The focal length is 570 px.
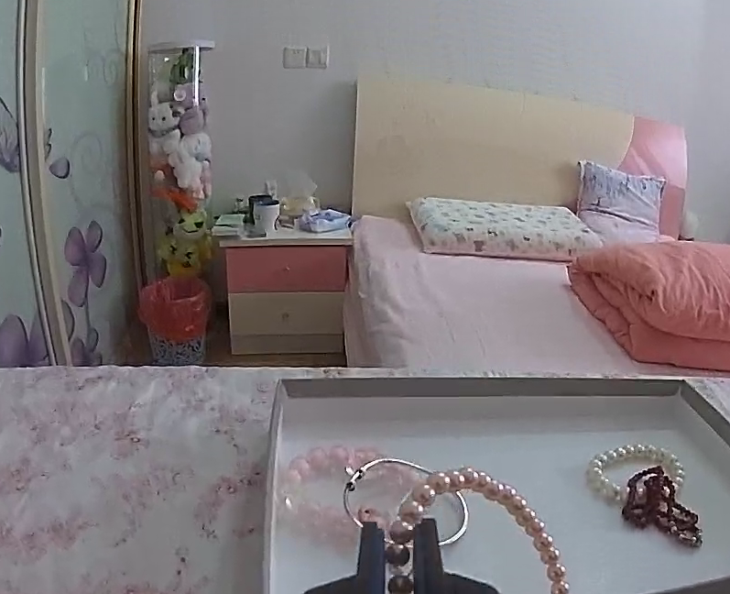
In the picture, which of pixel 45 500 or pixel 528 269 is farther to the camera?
pixel 528 269

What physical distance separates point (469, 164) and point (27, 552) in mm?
2151

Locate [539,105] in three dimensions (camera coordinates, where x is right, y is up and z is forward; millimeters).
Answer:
(693, 810, 2159)

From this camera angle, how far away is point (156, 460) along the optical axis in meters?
0.342

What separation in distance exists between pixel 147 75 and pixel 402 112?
1.000 m

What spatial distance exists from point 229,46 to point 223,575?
217.9 centimetres

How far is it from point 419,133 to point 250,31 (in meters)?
0.791

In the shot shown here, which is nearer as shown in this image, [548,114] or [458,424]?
[458,424]

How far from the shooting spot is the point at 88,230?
1.708 m

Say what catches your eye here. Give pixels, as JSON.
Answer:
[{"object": "pink pearl strand", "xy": [525, 519]}]

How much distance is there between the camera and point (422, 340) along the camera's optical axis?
1.261 metres

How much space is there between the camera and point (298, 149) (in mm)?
2212

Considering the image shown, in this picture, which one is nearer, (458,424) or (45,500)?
(45,500)

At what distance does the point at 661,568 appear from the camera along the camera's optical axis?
0.843 ft

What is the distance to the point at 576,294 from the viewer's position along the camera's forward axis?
1.607m

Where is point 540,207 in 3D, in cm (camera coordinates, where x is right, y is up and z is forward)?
(69.7, 37.7, 218.1)

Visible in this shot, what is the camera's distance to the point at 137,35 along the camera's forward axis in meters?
1.961

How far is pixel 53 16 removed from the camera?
1290 millimetres
